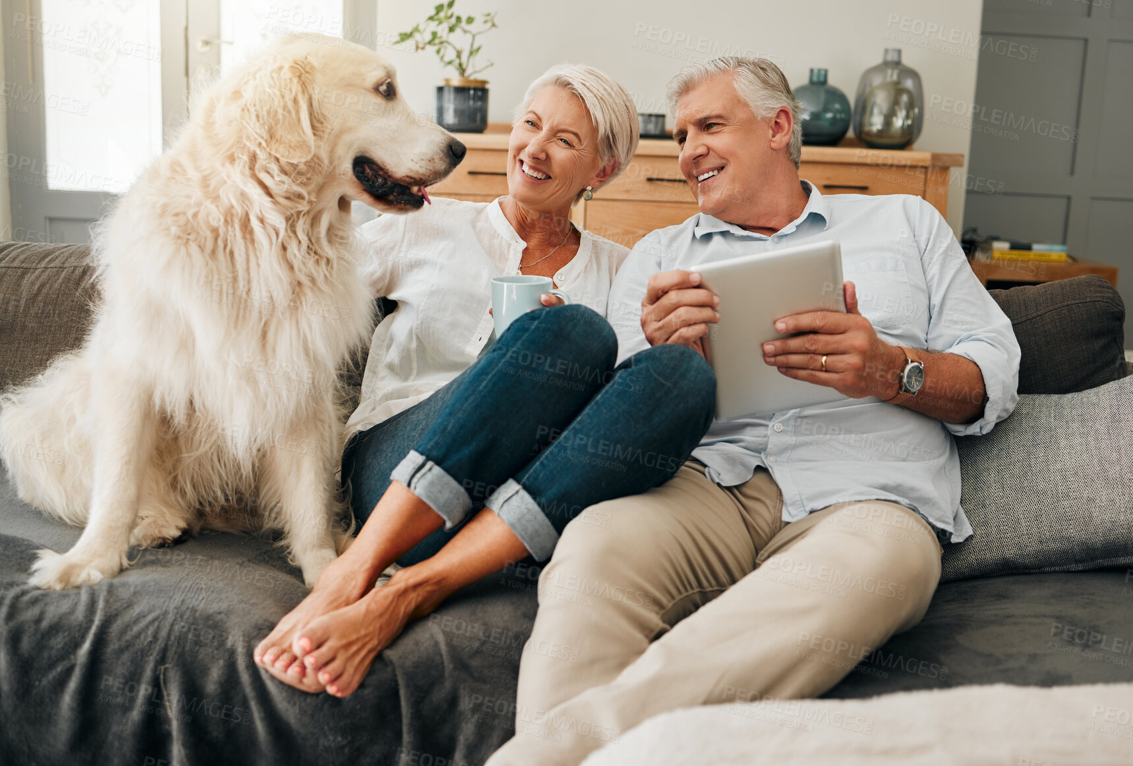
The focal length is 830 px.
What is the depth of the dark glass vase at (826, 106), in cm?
337.7
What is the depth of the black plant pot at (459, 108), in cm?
336.7
